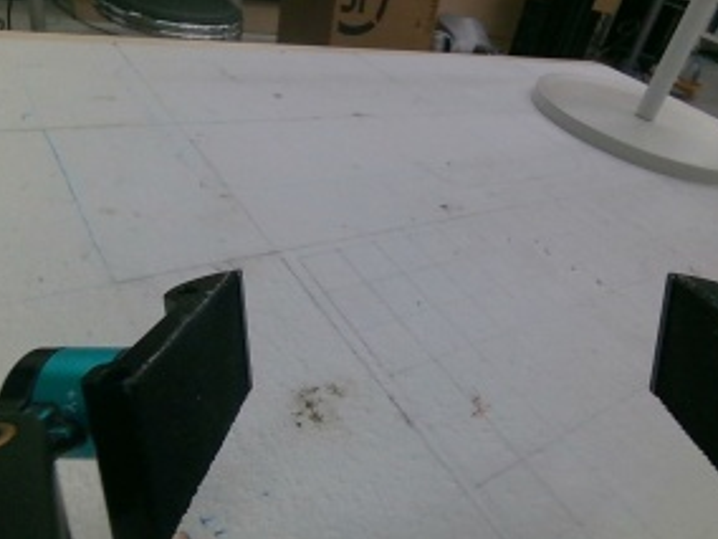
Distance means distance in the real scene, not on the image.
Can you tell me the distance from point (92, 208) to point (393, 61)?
38.0 centimetres

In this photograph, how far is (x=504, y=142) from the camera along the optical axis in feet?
1.397

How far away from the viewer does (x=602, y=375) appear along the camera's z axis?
22.0 cm

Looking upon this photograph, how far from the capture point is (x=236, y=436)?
0.165 meters

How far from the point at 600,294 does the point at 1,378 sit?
0.827ft

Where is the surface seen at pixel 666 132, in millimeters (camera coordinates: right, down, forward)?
(287, -128, 493)

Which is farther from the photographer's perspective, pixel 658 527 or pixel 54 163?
pixel 54 163

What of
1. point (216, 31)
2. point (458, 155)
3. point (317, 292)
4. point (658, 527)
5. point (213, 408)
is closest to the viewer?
point (213, 408)

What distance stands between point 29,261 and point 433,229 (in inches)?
7.14

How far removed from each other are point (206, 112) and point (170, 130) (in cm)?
3.7

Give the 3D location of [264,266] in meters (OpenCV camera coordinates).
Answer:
(-0.040, -0.001, 0.236)

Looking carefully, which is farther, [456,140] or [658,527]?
[456,140]

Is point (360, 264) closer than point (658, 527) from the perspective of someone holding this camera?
No

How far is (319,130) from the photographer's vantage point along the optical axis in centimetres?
37.0

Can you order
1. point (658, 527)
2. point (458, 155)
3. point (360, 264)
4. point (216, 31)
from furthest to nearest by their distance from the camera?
point (216, 31) > point (458, 155) > point (360, 264) > point (658, 527)

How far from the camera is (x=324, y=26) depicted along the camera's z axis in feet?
6.138

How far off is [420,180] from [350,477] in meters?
0.215

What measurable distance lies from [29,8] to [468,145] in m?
1.876

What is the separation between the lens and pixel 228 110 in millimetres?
364

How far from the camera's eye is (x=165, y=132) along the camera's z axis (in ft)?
1.051

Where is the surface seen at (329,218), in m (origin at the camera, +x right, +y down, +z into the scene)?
(-0.014, -0.025, 0.279)

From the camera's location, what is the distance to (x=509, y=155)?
40.7 centimetres

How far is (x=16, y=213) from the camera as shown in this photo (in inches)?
9.19
